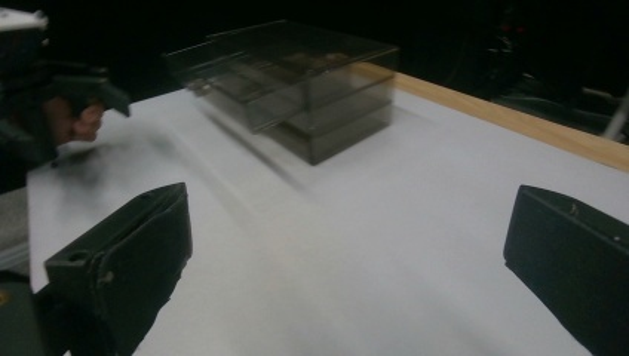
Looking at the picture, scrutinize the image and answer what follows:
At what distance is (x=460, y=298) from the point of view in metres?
0.230

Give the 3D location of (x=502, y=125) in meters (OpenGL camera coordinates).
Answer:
(0.260, 0.072, -0.442)

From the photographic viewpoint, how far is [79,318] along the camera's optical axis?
57 millimetres

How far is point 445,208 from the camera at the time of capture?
303 mm

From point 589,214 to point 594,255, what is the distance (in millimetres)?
11

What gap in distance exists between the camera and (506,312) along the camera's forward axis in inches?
8.68

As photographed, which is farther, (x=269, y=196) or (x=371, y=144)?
(x=371, y=144)

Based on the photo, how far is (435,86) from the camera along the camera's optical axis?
56.4 centimetres

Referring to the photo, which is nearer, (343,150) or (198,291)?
(198,291)

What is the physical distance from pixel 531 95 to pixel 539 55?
0.222 metres

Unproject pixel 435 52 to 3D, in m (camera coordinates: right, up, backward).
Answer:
(0.544, 0.560, -1.438)

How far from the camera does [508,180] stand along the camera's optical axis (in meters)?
0.329

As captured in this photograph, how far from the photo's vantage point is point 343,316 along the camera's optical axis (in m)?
0.226

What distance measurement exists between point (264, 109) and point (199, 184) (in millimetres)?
123

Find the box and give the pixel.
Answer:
(297, 82)

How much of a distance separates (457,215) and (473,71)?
1647 mm

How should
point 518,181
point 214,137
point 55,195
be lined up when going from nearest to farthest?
1. point 518,181
2. point 55,195
3. point 214,137

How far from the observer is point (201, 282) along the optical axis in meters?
0.255
